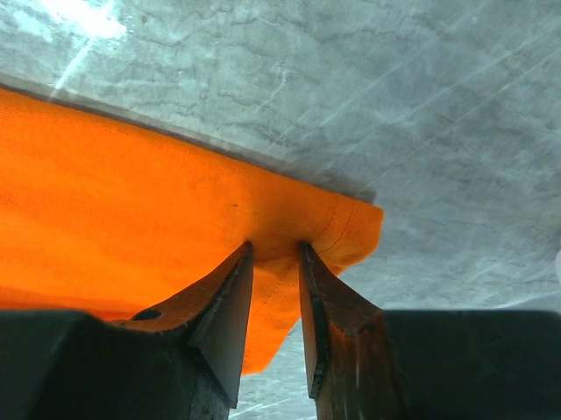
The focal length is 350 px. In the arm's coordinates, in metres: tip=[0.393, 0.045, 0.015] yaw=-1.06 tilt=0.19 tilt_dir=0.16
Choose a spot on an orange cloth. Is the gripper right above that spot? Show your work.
Orange cloth: pixel (119, 212)
Going straight down, the gripper lands at: (275, 251)
Error right in the image: about -0.059 m
Error up in the image: about 0.025 m
Image right, in the arm's axes = (cos(yaw), sin(yaw)) = (cos(-1.06), sin(-1.06)) = (0.489, -0.872)
Image up, in the arm's axes = (-sin(yaw), cos(yaw)) = (0.872, 0.489)
Move = error right * image right + error up * image up = -0.059 * (0.489, -0.872) + 0.025 * (0.872, 0.489) = (-0.007, 0.064) m
Goal = tip + move = (0.393, 0.045) + (-0.007, 0.064) = (0.386, 0.109) m
Length of the move = sqrt((-0.007)^2 + 0.064^2) = 0.064 m
Lined up (within 0.02 m)? 0.064 >= 0.02, so no
